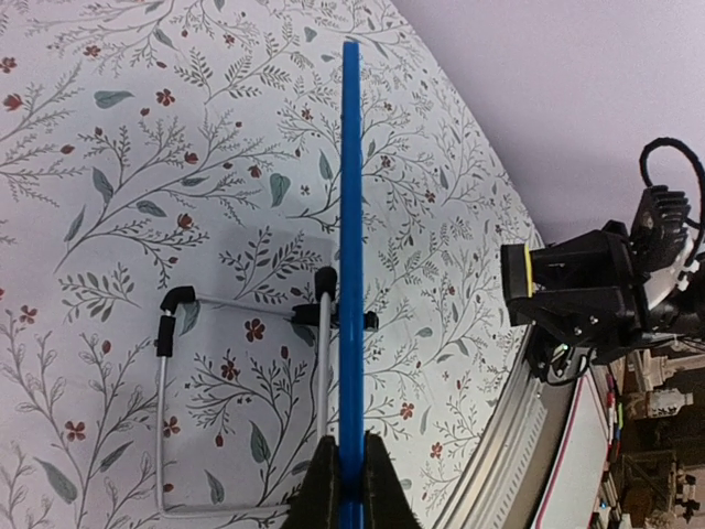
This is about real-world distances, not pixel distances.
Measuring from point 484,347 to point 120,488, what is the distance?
40.7 centimetres

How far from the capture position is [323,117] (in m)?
0.368

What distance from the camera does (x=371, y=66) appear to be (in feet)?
1.486

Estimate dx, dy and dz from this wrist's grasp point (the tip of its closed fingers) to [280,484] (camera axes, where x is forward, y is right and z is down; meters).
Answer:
(0.146, -0.051, 0.113)

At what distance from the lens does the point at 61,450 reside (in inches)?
6.23

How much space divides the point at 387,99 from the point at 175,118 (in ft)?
0.916

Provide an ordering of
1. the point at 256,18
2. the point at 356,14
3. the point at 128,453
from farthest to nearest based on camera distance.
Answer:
the point at 356,14 → the point at 256,18 → the point at 128,453

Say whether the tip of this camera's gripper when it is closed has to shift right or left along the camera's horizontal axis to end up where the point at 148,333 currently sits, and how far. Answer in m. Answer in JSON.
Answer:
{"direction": "left", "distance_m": 0.130}

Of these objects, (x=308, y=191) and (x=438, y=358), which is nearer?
(x=308, y=191)

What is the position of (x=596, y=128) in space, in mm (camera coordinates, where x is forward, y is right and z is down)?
(524, 426, -226)

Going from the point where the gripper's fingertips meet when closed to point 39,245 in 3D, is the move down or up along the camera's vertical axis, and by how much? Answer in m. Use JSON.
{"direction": "up", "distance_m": 0.061}

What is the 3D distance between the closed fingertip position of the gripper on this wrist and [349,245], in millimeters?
55

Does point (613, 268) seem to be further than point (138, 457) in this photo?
Yes

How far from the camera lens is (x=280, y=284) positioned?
288 mm

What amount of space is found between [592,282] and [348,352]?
248mm

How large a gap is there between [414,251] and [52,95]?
37.1 cm

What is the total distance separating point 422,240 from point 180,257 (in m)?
0.262

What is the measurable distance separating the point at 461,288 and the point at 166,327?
0.332m

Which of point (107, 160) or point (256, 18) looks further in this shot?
point (256, 18)

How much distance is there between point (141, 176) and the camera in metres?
0.238

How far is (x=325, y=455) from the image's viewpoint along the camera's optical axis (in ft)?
0.260

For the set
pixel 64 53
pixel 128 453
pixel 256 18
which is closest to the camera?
pixel 128 453

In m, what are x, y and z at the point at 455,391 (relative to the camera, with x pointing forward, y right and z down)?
(0.383, 0.116, 0.145)

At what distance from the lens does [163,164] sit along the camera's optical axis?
0.251 m

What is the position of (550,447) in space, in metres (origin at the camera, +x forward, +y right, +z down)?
(0.492, 0.322, 0.302)

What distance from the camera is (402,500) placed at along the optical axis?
0.063 m

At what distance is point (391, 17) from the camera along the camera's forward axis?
54.0 centimetres
